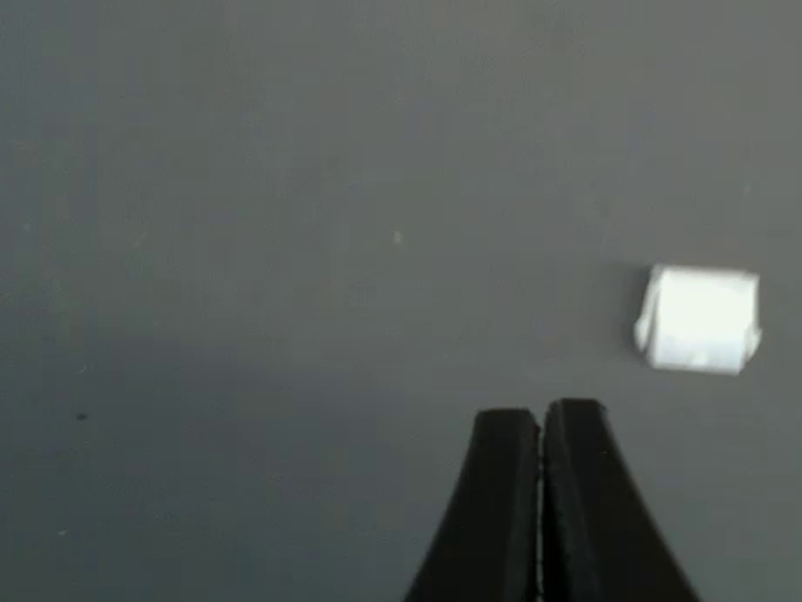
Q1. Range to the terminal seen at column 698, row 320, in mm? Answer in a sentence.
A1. The depth of the terminal seen at column 698, row 320 is 265 mm.

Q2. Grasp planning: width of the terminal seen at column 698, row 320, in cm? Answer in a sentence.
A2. Width-wise, the terminal seen at column 698, row 320 comes in at 2.9 cm.

